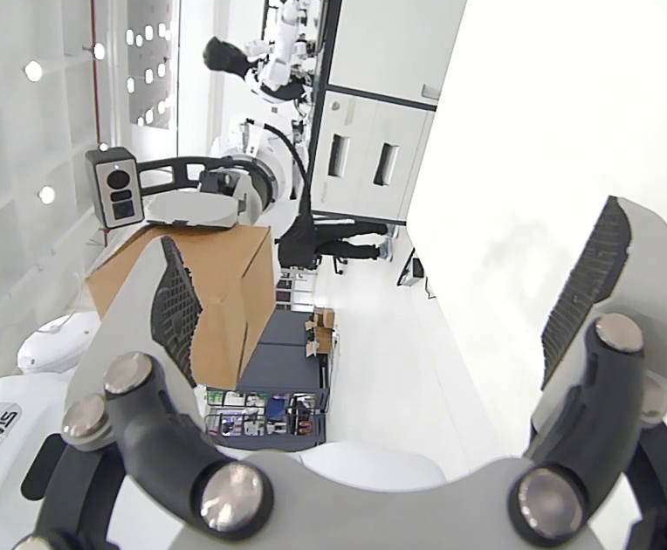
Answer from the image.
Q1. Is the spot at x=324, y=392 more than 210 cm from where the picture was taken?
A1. yes

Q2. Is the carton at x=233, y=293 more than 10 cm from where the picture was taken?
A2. yes

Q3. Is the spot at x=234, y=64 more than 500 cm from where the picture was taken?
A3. no

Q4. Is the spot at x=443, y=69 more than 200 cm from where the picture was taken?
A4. no

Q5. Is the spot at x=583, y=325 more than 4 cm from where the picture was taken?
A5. yes

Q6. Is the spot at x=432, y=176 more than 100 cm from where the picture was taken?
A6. no

